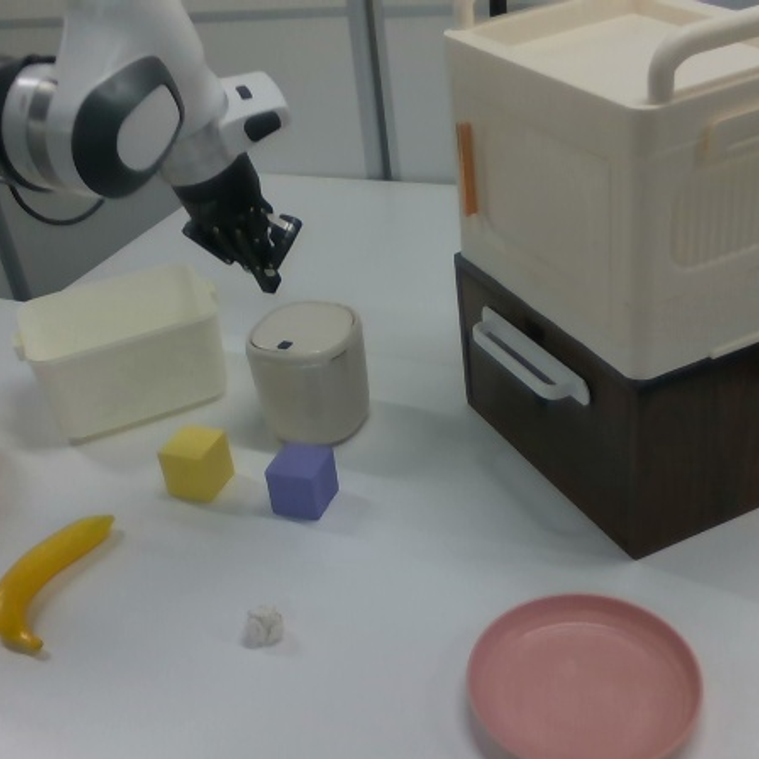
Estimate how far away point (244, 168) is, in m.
0.923
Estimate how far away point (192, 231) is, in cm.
100.8
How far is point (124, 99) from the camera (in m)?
0.762
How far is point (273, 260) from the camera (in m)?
0.998
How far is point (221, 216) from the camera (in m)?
0.932
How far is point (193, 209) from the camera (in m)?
0.932
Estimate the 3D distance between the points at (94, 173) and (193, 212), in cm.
17.3
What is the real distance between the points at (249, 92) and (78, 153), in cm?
19.7
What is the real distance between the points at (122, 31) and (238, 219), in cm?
23.1
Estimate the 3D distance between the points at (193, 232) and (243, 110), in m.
0.169
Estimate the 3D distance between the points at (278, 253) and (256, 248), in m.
0.024
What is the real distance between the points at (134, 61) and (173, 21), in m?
0.051
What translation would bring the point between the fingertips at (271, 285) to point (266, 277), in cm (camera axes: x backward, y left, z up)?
2.4, 0.3, 0.6
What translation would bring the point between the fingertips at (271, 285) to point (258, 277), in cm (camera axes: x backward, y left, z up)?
2.3, 1.2, 0.6
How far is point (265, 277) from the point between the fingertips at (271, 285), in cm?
2.8
